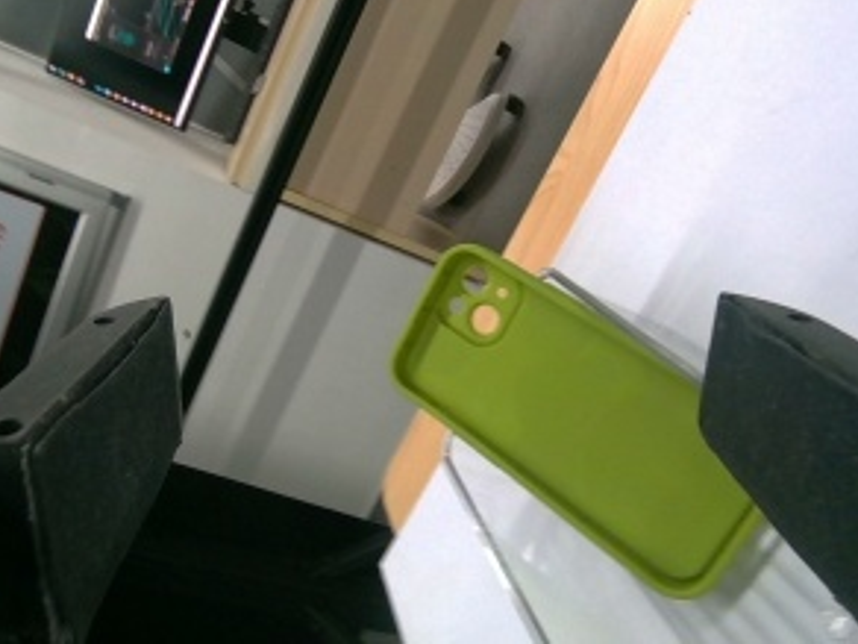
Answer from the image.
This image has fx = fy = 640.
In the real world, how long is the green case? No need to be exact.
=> 15 centimetres
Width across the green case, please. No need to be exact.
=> 7 centimetres
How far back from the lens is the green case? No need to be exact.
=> 27 centimetres
